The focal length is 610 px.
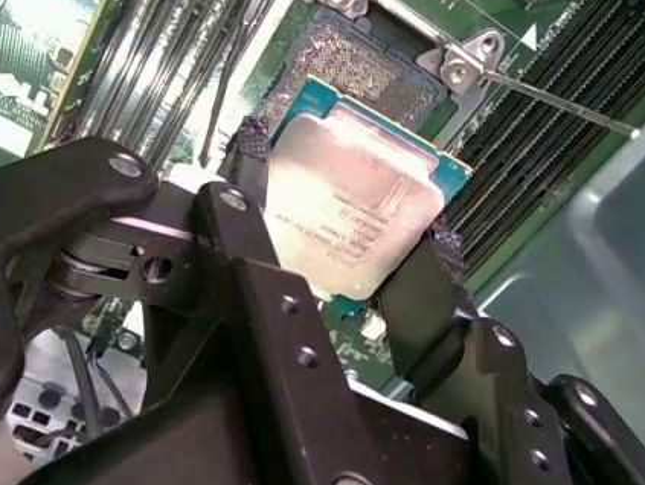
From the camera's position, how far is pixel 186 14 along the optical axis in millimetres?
188

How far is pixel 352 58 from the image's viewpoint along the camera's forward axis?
19.4cm

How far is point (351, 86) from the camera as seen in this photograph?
19.8 centimetres

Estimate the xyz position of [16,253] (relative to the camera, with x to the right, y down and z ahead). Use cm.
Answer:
(-3.9, 0.1, 7.4)

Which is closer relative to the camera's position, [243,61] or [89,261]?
[89,261]

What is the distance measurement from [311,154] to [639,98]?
12.9 cm

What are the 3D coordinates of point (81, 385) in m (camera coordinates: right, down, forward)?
(-0.094, 0.056, 0.231)

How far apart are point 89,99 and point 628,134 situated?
185mm

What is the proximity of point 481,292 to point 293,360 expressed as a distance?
0.186 meters

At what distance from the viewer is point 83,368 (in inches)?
9.23

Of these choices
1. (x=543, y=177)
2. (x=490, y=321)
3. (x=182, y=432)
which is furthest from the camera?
(x=543, y=177)

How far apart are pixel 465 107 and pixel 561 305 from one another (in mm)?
75

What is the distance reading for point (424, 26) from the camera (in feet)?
0.621

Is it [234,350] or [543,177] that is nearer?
[234,350]

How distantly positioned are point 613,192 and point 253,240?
0.538ft

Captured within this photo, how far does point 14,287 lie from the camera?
0.262 feet

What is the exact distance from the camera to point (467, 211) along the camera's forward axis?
0.747ft

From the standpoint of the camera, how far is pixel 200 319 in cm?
9.4

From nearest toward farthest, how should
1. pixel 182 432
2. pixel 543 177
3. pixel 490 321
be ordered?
1. pixel 182 432
2. pixel 490 321
3. pixel 543 177

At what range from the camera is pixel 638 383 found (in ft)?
0.560

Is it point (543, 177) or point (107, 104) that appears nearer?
point (107, 104)

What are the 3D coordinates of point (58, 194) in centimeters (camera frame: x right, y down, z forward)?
(-3.9, -0.7, 8.7)

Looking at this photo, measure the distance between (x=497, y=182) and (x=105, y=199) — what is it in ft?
0.532
